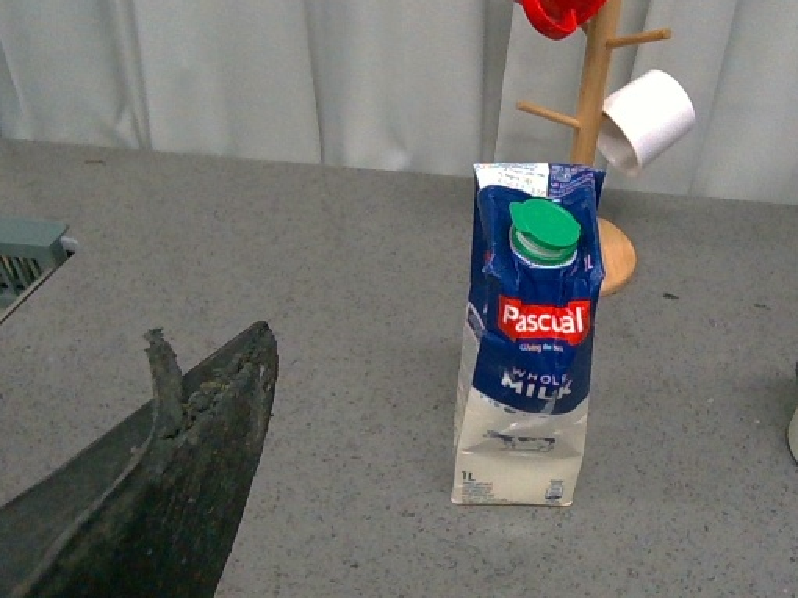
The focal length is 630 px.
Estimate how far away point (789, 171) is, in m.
0.689
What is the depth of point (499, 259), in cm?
27.8
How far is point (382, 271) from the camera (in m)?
0.563
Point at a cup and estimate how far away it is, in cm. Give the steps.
Position in the image: (651, 111)
Opposite edges: (603, 152), (680, 86)
Span in the image = √((680 - 603)² + (152 - 86)²) = 101 px
True span ≈ 8.9 cm
Depth = focal length · true span / span in the image = 630 · 8.9 / 101 = 55.5 cm
